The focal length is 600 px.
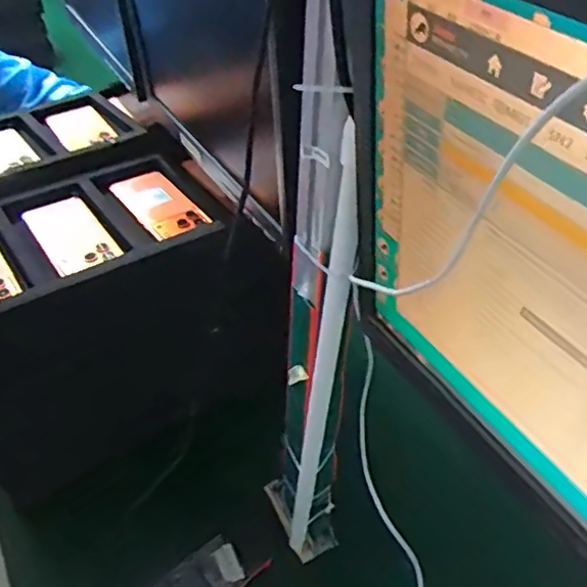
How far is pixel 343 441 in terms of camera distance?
0.774m

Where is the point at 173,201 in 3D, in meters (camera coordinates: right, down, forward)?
(-0.159, -0.121, 0.808)

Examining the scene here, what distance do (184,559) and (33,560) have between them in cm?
17.9

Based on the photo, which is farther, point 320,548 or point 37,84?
point 37,84

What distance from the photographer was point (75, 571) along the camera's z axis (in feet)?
2.382

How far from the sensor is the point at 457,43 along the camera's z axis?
0.903 ft

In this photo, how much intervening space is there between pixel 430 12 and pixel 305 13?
0.147 m

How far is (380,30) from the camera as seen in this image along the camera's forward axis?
323mm

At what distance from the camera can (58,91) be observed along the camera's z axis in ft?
3.917

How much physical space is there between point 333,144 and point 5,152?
2.497 ft

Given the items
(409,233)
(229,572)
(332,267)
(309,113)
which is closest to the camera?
(409,233)

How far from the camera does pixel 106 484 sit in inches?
29.02

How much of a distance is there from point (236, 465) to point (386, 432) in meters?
0.266

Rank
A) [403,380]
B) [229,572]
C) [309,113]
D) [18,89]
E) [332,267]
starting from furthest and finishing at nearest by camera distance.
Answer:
1. [18,89]
2. [229,572]
3. [403,380]
4. [332,267]
5. [309,113]

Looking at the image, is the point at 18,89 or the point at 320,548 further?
the point at 18,89

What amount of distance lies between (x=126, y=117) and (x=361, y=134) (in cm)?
75.5

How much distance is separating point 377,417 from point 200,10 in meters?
0.740

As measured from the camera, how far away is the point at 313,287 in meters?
0.535

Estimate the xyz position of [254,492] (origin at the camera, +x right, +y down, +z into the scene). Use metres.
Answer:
(-0.053, 0.270, 0.821)

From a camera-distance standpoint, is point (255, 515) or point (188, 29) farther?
point (188, 29)

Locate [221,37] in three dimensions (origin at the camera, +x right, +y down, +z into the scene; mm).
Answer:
(-126, -450, 1071)

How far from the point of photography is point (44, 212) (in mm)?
822

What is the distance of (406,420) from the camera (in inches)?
23.79
